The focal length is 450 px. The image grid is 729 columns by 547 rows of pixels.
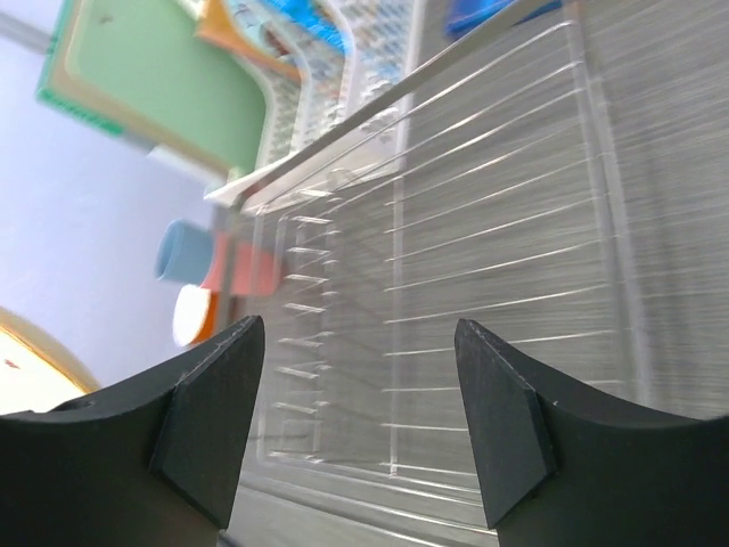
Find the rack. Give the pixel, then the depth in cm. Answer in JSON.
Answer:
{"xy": [490, 228], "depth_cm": 37.8}

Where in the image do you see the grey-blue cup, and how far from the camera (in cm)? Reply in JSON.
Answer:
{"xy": [182, 251], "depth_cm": 51.6}

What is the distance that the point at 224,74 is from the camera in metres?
0.559

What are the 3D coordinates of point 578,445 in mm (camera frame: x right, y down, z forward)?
(30, 24, 62)

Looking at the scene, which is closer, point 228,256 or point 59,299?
point 228,256

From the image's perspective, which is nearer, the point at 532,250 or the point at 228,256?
the point at 532,250

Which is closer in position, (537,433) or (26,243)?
(537,433)

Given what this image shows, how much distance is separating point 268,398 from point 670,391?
0.447 meters

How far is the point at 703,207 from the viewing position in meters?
0.266

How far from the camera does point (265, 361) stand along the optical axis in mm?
596

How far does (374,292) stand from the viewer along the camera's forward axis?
46.8 cm

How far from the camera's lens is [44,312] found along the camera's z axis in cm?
70.3

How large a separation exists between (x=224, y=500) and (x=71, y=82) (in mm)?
525

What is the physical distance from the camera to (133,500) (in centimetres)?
6.8

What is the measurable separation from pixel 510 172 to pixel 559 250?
0.282 feet

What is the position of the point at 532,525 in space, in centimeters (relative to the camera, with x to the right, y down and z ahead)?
(3.0, 4.6, 8.0)

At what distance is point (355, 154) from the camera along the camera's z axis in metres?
0.462

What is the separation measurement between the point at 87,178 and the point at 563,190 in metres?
0.763

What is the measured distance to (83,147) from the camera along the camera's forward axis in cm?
75.8
